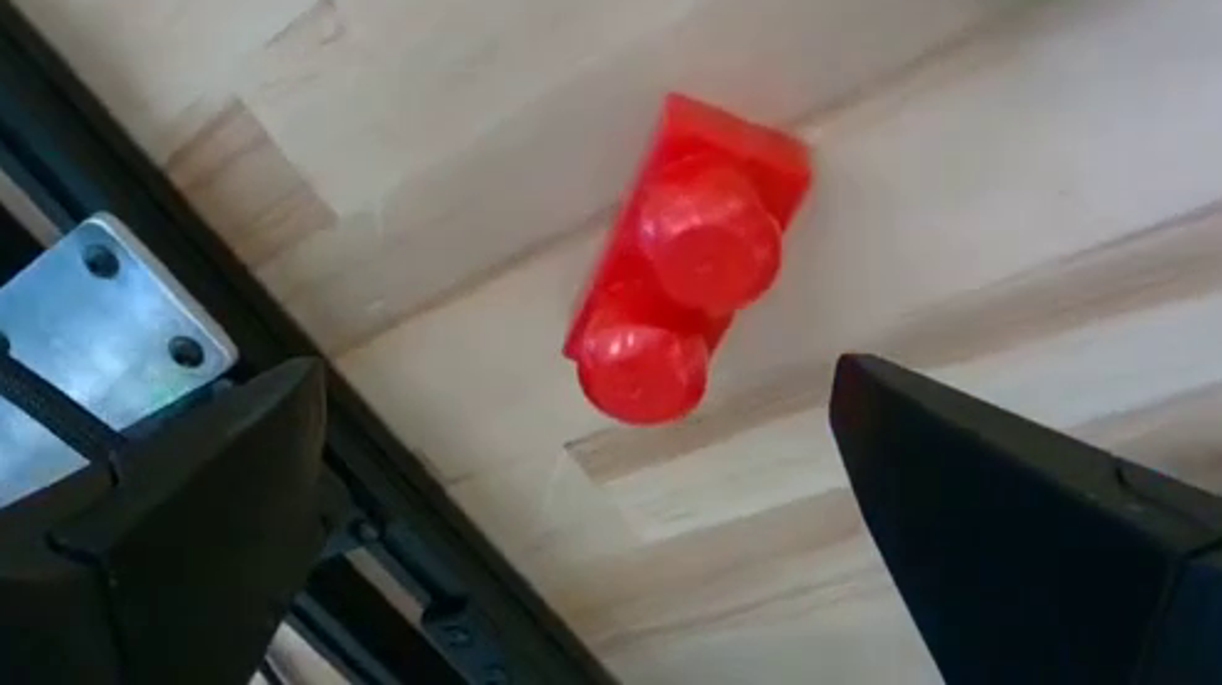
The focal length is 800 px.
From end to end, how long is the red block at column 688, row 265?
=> 6.6 centimetres
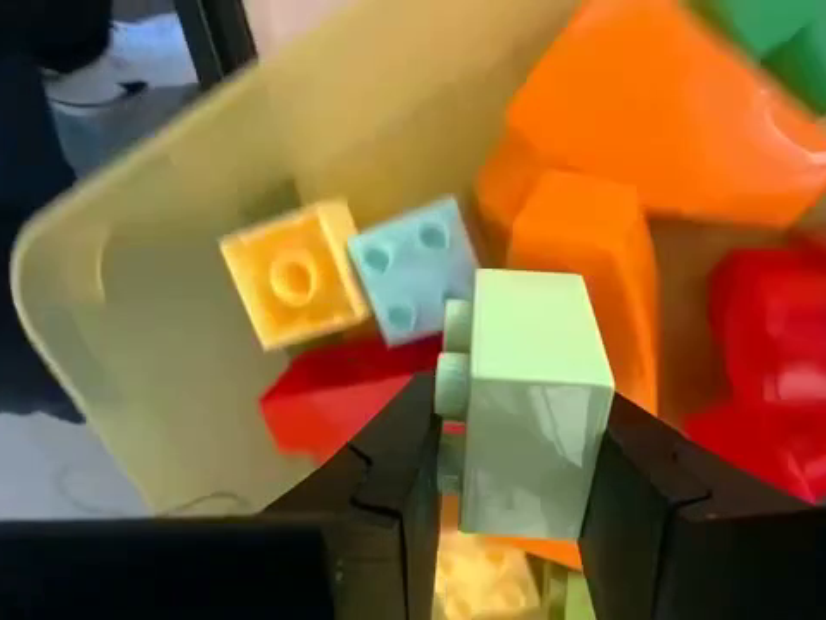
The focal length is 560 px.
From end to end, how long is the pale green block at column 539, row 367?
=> 4.3 centimetres
